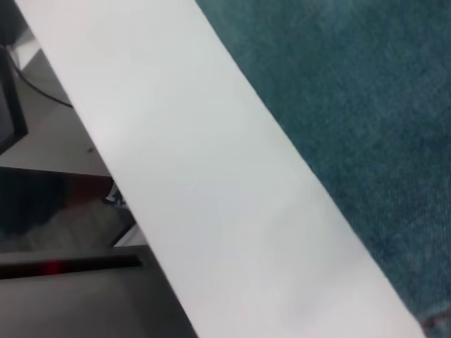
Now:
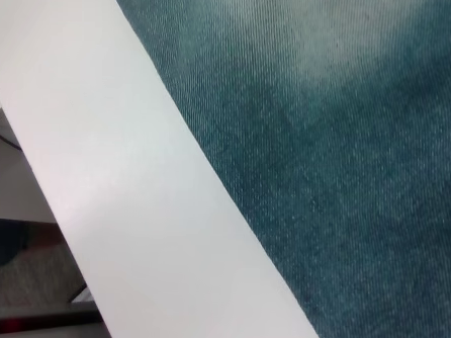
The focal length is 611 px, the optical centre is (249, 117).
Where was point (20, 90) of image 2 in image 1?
[51, 18]
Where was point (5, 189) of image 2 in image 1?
[40, 140]
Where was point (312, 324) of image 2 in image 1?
[348, 221]
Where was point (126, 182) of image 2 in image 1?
[160, 100]
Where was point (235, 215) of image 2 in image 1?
[268, 123]
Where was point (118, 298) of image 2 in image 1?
[156, 210]
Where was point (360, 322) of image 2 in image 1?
[396, 216]
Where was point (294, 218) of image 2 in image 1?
[328, 121]
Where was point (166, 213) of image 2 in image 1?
[200, 126]
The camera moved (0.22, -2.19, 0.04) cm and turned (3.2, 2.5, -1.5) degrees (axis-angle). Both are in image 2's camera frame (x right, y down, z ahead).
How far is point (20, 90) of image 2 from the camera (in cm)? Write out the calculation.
Match in image 1: (51, 18)
Lens distortion: small
Without the rotation = (51, 18) rotated by (-3.2, -2.5, 1.5) degrees = (25, 46)
Disparity in y = 46 - 90 = -44 px
Pixels from centre = 46 - 117 = -71 px
Depth = (focal length * move down - pixels from centre * move ahead) / disparity = (611 * (-2.19) - (-71) * 0.04) / (-44) = (-1338.09 - (-2.84)) / (-44) = -1335.25 / (-44) = 30.3 cm
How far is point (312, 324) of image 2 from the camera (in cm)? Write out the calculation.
Match in image 1: (348, 221)
Lens distortion: small
Without the rotation = (348, 221) rotated by (-3.2, -2.5, 1.5) degrees = (319, 258)
Disparity in y = 258 - 324 = -66 px
Pixels from centre = 258 - 117 = 141 px
Depth = (focal length * move down - pixels from centre * move ahead) / disparity = (611 * (-2.19) - 141 * 0.04) / (-66) = (-1338.09 - 5.64) / (-66) = -1343.73 / (-66) = 20.4 cm
